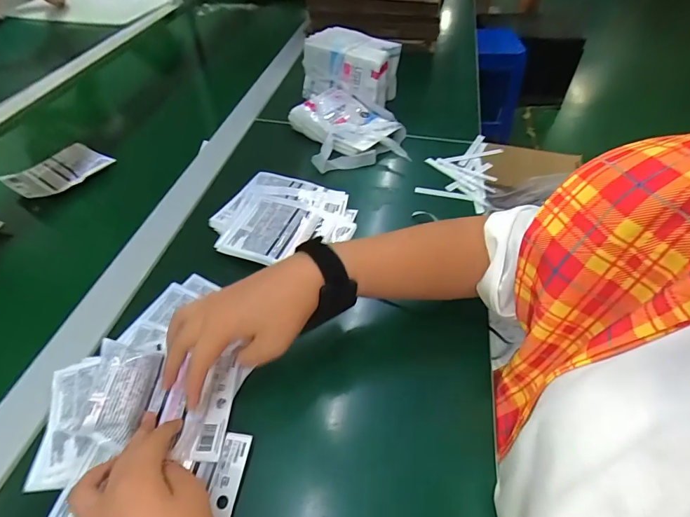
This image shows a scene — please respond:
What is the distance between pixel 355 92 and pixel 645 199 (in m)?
0.551

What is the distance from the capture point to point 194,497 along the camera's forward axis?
0.895 feet

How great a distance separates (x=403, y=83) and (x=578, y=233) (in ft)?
2.860

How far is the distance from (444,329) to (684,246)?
0.766 feet

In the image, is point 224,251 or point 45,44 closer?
point 224,251

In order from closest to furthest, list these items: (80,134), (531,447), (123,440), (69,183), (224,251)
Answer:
(531,447) < (123,440) < (224,251) < (69,183) < (80,134)

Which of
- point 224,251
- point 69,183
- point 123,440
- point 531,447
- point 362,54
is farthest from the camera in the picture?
point 362,54

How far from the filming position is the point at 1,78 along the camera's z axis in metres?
0.886

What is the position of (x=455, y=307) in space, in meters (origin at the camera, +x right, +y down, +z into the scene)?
(0.118, 0.052, 0.423)

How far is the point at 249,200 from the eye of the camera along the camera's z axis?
543mm

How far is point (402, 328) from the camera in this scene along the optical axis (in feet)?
1.394

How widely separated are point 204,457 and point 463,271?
0.279 meters

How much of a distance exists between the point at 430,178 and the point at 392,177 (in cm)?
6.5

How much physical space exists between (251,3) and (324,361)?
4.188 ft

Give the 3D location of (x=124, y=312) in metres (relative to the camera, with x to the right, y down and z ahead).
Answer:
(-0.253, 0.061, 0.445)

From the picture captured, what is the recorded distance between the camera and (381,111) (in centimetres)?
68.0

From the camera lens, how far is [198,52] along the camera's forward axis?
1325 millimetres

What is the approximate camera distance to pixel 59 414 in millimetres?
351

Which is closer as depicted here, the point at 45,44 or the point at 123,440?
the point at 123,440

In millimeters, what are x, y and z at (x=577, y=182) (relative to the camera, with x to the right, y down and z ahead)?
(160, -52, 274)

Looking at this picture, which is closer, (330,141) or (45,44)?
(330,141)

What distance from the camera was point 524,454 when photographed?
271 mm

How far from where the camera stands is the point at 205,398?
359mm
